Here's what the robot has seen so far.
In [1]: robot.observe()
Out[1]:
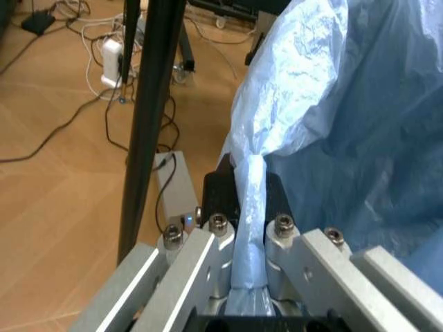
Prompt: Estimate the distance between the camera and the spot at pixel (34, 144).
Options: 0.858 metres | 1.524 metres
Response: 0.858 metres

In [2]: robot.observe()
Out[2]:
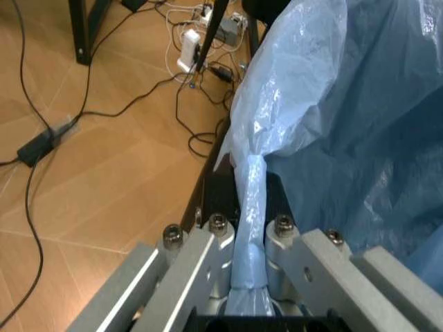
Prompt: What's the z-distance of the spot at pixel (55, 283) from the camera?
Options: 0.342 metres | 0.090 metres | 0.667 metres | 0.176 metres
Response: 0.667 metres

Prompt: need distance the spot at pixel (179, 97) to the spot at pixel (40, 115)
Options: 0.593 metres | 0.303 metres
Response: 0.593 metres

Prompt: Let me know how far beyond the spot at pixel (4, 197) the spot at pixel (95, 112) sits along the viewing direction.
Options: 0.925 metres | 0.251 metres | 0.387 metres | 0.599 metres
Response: 0.251 metres

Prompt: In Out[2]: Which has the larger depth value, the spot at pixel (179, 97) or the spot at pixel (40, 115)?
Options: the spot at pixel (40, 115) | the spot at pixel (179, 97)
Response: the spot at pixel (179, 97)

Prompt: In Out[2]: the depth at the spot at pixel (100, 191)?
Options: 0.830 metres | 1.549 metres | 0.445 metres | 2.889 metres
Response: 0.830 metres

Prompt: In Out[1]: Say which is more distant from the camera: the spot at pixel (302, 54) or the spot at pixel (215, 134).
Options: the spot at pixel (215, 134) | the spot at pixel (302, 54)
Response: the spot at pixel (215, 134)

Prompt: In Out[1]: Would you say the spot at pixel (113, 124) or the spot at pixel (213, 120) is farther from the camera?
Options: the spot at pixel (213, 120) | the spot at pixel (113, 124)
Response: the spot at pixel (213, 120)

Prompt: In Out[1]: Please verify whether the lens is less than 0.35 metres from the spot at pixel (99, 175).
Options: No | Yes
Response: No

